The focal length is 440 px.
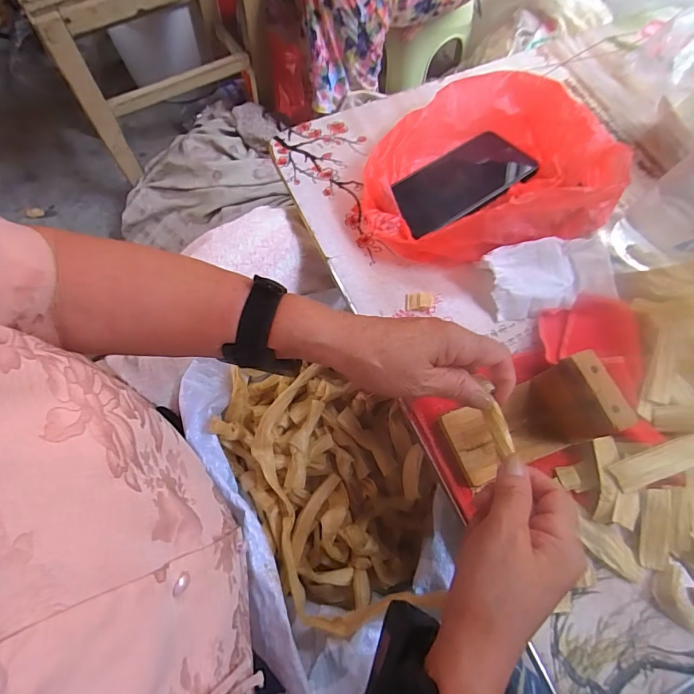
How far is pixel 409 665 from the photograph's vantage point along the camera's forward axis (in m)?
0.255

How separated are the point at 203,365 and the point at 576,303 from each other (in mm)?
360

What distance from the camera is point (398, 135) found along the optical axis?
1.519ft

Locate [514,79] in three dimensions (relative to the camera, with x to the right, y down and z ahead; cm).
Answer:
(17.4, -27.9, 45.5)

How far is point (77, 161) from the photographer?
44.13 inches

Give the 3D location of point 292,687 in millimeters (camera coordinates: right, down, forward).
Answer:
(-40, 251, 321)

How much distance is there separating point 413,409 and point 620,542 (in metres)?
0.188

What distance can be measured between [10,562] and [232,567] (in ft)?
0.498

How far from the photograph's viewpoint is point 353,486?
44.0 centimetres

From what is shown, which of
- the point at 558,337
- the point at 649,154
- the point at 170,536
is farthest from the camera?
the point at 649,154

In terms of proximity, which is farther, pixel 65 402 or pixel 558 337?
pixel 558 337

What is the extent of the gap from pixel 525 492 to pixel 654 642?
17.9cm

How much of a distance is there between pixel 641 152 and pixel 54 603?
0.649m

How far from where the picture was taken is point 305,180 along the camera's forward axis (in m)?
0.476

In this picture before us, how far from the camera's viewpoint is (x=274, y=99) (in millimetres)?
1094

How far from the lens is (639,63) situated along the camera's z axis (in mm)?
554

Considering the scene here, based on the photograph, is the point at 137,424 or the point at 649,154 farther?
the point at 649,154

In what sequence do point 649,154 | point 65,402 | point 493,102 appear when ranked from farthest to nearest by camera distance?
point 649,154 > point 493,102 > point 65,402

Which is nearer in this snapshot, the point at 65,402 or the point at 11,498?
the point at 11,498

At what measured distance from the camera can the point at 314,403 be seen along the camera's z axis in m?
0.431

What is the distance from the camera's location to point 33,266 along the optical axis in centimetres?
25.9

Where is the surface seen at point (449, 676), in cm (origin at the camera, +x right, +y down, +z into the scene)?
(5.3, 16.9, 22.4)

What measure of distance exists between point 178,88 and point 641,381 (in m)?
0.905
